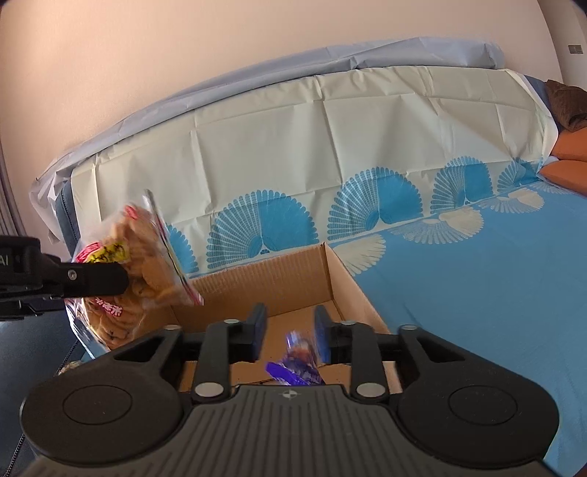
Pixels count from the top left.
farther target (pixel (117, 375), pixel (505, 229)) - Pixel (505, 229)
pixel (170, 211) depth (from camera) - 0.627 metres
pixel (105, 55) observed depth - 0.600 metres
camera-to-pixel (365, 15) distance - 0.661 metres
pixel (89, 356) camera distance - 0.464 metres
